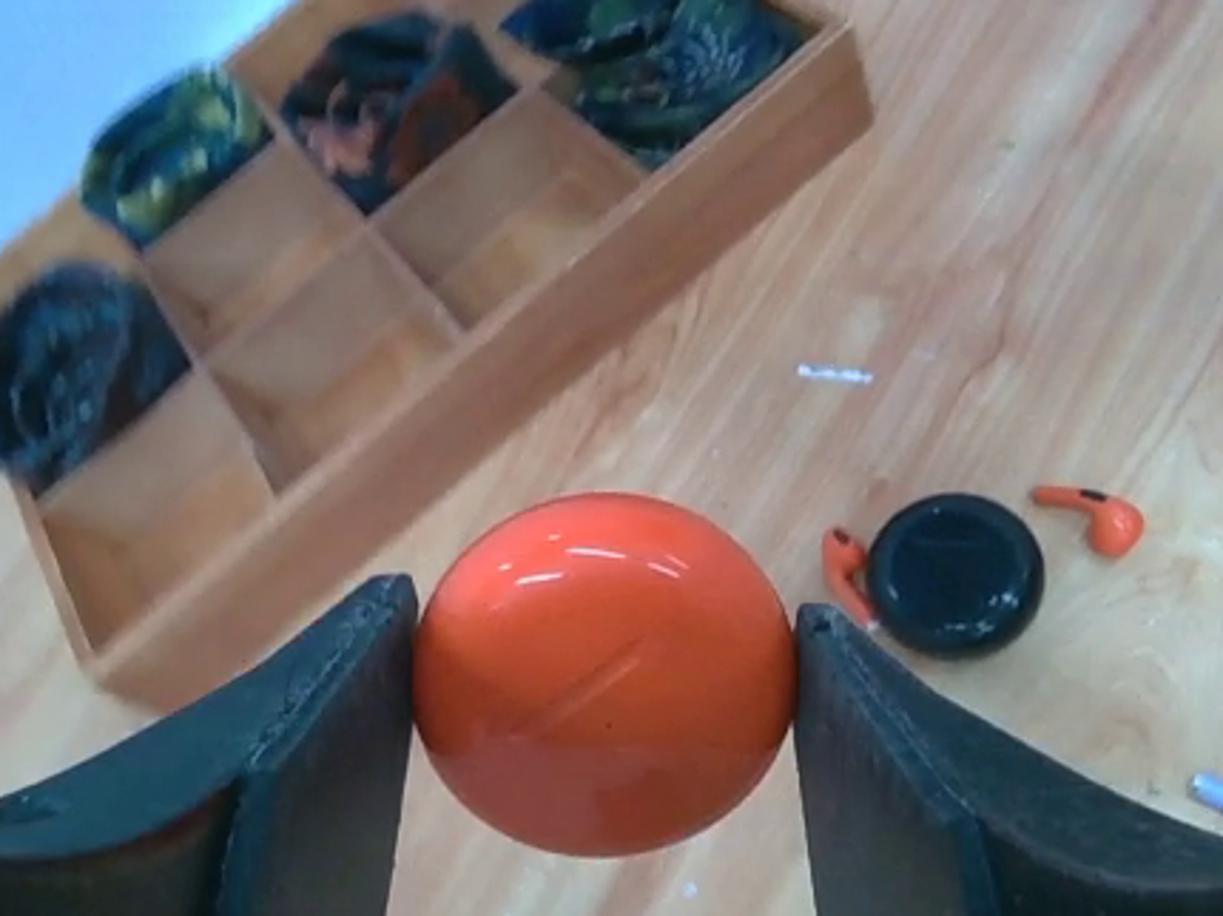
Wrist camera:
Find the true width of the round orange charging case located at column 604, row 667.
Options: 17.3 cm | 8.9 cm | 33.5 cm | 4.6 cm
4.6 cm
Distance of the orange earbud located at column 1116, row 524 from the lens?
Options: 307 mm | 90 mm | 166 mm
307 mm
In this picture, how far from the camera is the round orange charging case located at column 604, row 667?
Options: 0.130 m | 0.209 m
0.130 m
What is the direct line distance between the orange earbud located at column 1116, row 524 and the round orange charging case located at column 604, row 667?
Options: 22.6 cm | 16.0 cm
22.6 cm
